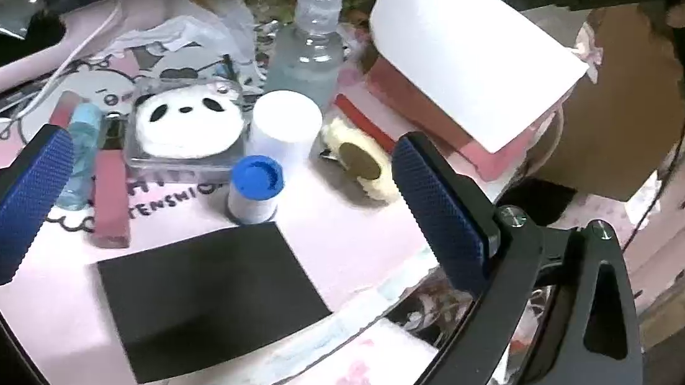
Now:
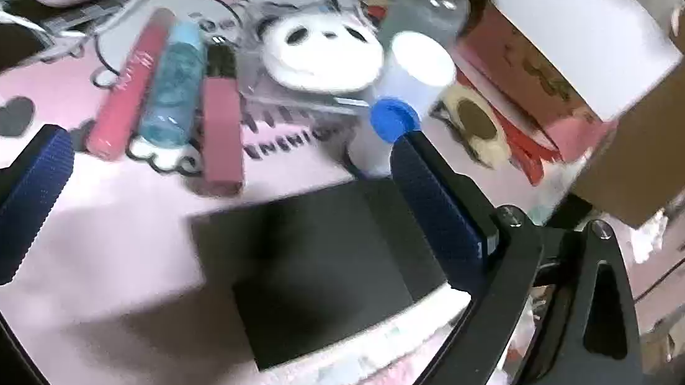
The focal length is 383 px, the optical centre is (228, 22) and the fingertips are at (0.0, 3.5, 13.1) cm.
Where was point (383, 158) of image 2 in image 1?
[257, 209]
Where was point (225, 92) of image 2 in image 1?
[113, 162]
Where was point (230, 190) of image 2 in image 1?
[120, 243]
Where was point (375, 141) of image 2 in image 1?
[242, 195]
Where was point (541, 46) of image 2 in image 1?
[422, 85]
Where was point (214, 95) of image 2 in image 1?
[104, 165]
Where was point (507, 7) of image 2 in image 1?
[387, 49]
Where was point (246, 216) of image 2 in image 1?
[136, 262]
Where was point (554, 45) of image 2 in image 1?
[433, 82]
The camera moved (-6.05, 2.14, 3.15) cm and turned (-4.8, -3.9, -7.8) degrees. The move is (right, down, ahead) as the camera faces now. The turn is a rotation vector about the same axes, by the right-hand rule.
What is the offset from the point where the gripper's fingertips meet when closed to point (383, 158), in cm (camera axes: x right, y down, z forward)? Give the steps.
Same point in image 1: (257, 209)
Lens distortion: too large to triangulate
Depth by eye ≈ 16.7 cm
Right of the camera ≈ 7.6 cm
Down from the camera ≈ 6.6 cm
Offset = (right, down, depth) - fingertips = (7.6, 6.6, 16.7) - (0.0, 3.5, 13.1) = (7.6, 3.1, 3.6) cm
Between the fingers? no
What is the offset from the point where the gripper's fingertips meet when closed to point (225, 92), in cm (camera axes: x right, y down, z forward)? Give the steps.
Same point in image 1: (113, 162)
Lens distortion: too large to triangulate
Depth by eye ≈ 18.5 cm
Right of the camera = (x - centre x) * depth / focal length = (225 - 228) * 18.5 / 383 = -0.1 cm
Down from the camera = (y - centre y) * depth / focal length = (92 - 22) * 18.5 / 383 = 3.4 cm
Offset = (right, down, depth) - fingertips = (-0.1, 3.4, 18.5) - (0.0, 3.5, 13.1) = (-0.1, -0.1, 5.4) cm
Between the fingers? no
